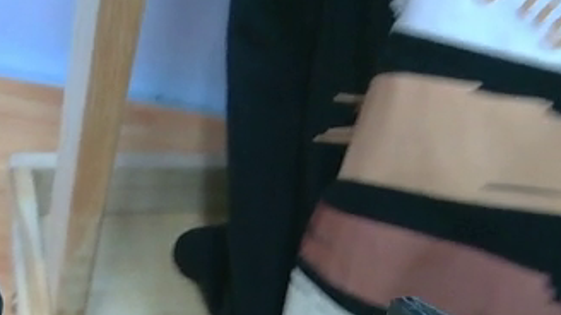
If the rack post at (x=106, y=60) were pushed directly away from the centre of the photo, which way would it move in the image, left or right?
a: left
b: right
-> a
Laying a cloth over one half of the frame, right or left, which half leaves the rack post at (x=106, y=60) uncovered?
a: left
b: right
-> b
